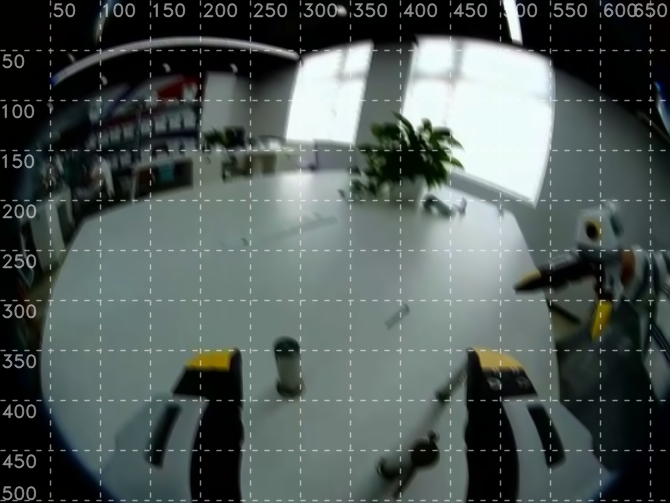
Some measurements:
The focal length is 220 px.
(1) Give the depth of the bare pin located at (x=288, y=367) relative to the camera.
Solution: 14cm
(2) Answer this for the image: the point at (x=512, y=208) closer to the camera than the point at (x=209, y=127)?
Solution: yes
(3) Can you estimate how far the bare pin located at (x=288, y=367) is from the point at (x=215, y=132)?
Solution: 326cm
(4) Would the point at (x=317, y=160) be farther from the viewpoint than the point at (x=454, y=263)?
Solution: yes
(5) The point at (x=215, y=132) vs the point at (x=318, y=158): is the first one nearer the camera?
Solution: no
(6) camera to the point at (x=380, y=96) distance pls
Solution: 231cm
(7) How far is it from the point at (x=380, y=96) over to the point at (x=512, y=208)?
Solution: 208cm
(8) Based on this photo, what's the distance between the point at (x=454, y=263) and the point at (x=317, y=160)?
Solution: 137cm
